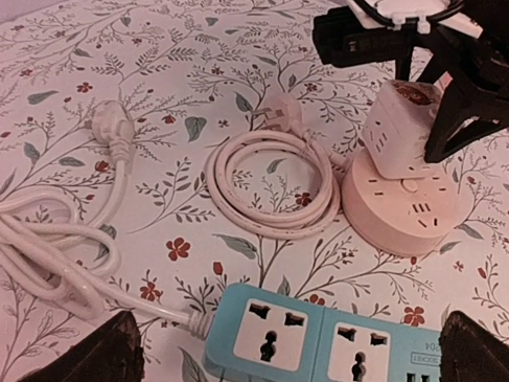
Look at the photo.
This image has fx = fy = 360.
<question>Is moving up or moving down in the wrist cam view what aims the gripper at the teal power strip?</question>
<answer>The gripper should go down.</answer>
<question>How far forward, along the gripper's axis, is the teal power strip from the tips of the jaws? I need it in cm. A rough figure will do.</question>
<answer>It's 5cm.</answer>
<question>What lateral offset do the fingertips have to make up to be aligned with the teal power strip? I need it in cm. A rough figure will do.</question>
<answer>My estimate is 1cm to the left.</answer>
